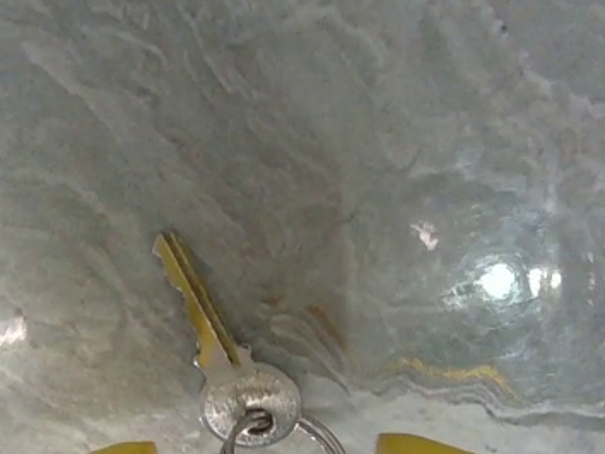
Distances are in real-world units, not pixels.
**how far is it pixel [452, 275] to pixel [559, 161]**
2.3 centimetres.

**What's the depth to pixel [159, 62]?**
8.6 centimetres.

**Which object, pixel [29, 110] or pixel [452, 275], has more distance to the camera?**
Pixel [452, 275].

**Please give distance of pixel [159, 62] from pixel [238, 301].**
3.7 centimetres.

**i need the depth for pixel [238, 301]**
10.1 centimetres.

**Is pixel [26, 401] out past 8 centimetres from the camera?**
Yes.

**How far away does pixel [559, 161] sit from the point where this was shot?**
10.2 centimetres.

